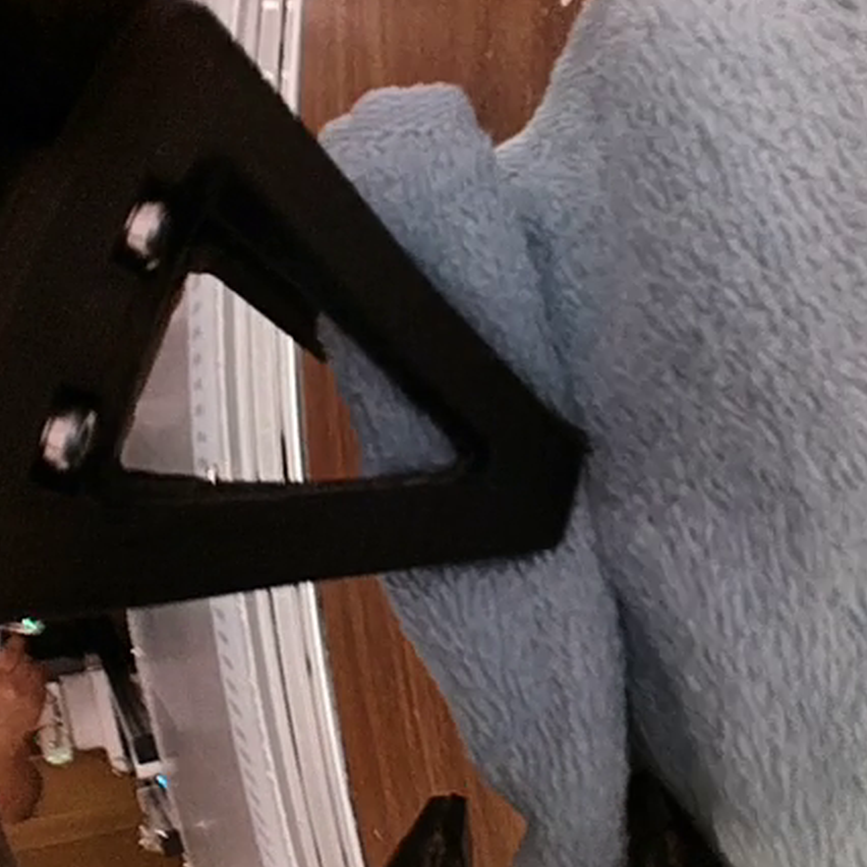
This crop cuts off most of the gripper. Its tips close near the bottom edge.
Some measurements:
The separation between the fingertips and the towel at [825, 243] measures 8.6 centimeters.
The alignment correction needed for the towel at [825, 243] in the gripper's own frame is 2.8 centimeters right and 8.1 centimeters up.
